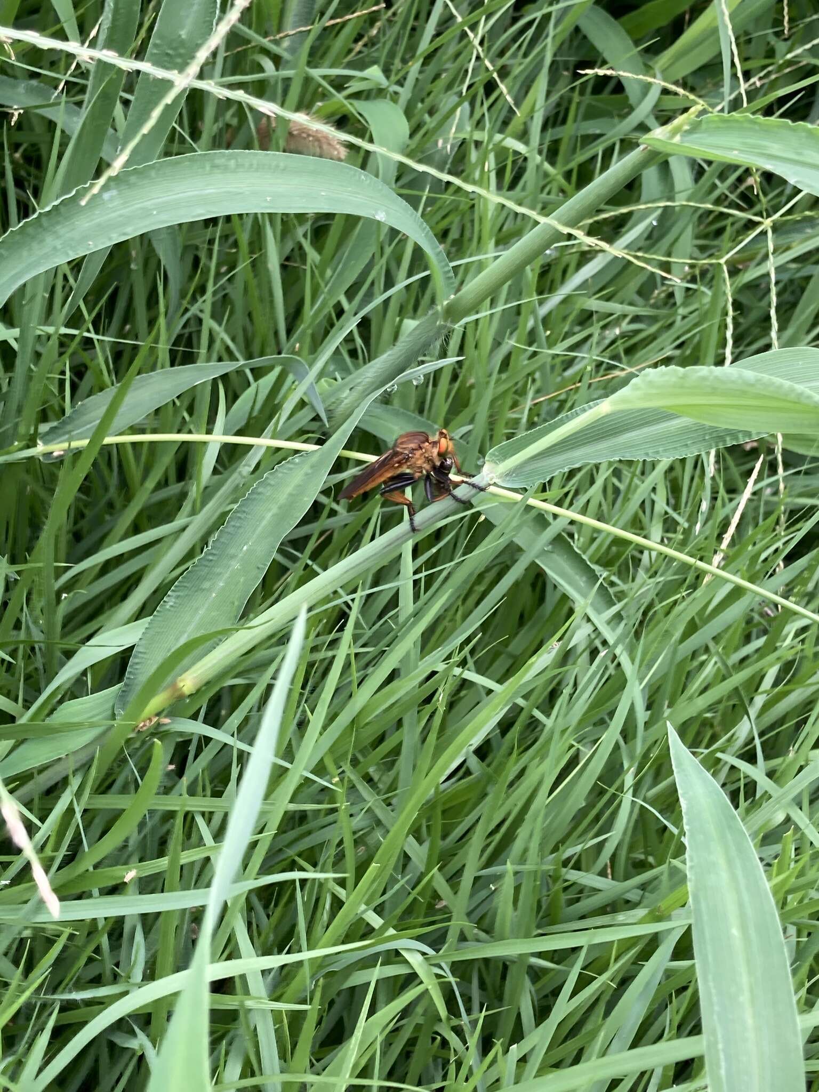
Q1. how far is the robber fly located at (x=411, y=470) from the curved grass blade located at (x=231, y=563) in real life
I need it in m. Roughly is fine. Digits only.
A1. 0.05

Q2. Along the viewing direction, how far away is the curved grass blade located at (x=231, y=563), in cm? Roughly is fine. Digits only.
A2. 25

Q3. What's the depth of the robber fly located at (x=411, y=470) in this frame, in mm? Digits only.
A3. 285

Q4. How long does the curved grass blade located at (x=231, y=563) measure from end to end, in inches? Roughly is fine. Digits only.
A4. 3

